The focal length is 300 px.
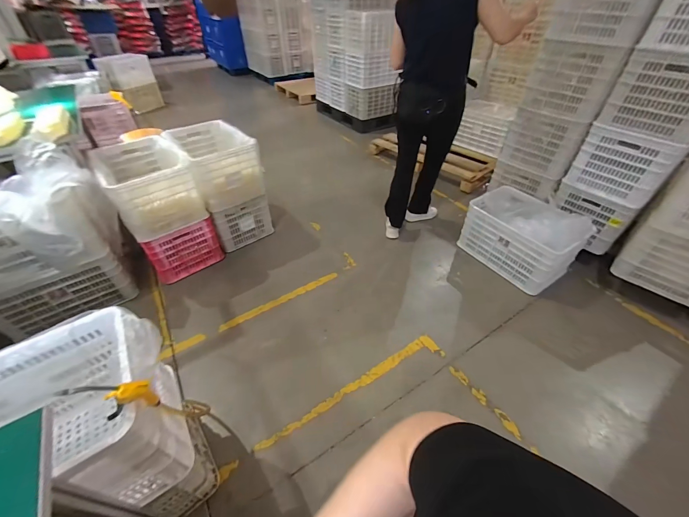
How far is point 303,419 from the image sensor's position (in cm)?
112.7

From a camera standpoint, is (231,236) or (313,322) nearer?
(313,322)

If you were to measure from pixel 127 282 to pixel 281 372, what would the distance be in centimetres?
98.5

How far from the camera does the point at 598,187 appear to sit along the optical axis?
4.581 ft

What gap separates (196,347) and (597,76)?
6.806 ft

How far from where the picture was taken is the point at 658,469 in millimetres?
1276

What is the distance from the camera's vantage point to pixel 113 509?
24.23 inches

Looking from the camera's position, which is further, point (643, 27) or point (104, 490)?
point (643, 27)

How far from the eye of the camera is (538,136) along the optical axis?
59.29 inches

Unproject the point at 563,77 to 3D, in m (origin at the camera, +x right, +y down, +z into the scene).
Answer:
(0.977, -0.807, 1.316)

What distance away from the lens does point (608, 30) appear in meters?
1.15

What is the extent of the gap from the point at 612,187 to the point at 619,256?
1.106 ft

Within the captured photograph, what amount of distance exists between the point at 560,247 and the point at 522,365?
0.57 m

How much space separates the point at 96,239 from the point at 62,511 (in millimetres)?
1169

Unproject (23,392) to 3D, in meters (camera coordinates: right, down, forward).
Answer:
(-0.827, 0.346, 0.762)

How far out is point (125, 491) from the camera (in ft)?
2.13

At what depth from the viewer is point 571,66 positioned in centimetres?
128.2

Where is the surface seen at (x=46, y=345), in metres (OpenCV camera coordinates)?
(-0.717, 0.208, 0.711)

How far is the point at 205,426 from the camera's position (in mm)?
1102

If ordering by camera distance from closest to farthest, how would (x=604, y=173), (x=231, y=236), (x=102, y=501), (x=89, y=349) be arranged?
(x=102, y=501), (x=89, y=349), (x=604, y=173), (x=231, y=236)

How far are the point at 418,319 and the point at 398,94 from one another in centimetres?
111.0

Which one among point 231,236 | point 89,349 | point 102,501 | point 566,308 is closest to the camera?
point 102,501

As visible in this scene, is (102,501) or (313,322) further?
(313,322)
